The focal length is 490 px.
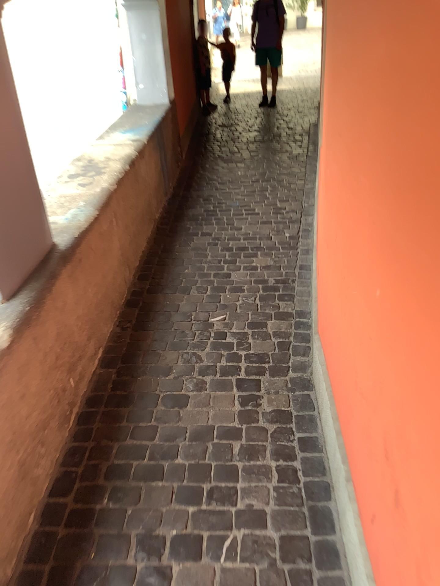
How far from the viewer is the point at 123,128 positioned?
389cm

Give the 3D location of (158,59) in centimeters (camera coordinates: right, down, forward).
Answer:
(-57, -211, 451)

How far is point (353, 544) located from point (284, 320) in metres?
1.24

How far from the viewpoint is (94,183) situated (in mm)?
2688

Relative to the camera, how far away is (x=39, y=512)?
1.61 meters

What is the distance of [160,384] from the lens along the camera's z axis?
6.96ft

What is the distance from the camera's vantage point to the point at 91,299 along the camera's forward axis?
7.29 ft

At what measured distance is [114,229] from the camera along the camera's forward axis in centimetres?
264

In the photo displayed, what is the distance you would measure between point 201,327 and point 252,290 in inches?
17.3

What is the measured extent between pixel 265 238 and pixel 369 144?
2.29 m

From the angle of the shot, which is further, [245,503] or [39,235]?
[39,235]

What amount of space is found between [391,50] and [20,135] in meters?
1.30

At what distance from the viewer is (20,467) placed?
1.50 m

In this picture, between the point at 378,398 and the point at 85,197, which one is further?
the point at 85,197

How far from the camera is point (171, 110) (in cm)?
461

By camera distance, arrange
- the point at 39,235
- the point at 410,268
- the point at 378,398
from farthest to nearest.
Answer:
the point at 39,235 → the point at 378,398 → the point at 410,268

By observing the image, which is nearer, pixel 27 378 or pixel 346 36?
pixel 346 36

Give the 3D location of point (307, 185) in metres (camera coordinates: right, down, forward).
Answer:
(0.78, -0.89, 4.28)

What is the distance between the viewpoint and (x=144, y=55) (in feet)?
14.8

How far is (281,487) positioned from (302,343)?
0.81 metres

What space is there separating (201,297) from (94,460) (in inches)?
46.0

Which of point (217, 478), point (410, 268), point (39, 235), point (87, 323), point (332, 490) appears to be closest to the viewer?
point (410, 268)

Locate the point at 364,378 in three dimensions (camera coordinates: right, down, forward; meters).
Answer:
(0.36, 0.23, 1.21)
